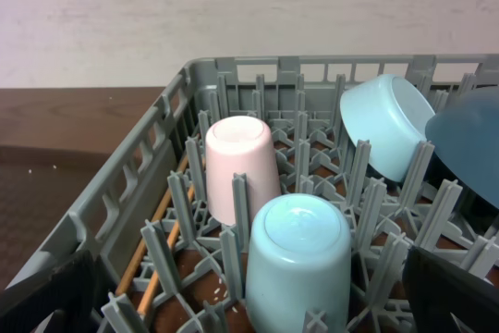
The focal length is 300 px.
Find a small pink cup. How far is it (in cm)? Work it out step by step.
Position in the image: (238, 140)
Opposite edges: (206, 174), (276, 165)
Span in pixels = sqrt((276 - 206)^2 + (174 - 165)^2) = 71 px
Actual span: about 6.3 cm
Depth = focal length * actual span / span in pixels = 300 * 6.3 / 71 = 26.6 cm
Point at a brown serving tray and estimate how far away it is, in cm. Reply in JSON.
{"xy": [23, 184], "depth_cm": 38.4}
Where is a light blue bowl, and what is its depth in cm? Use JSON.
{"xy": [386, 110], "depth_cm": 27.9}
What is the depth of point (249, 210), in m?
0.259
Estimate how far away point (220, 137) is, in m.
0.254
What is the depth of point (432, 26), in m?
0.513
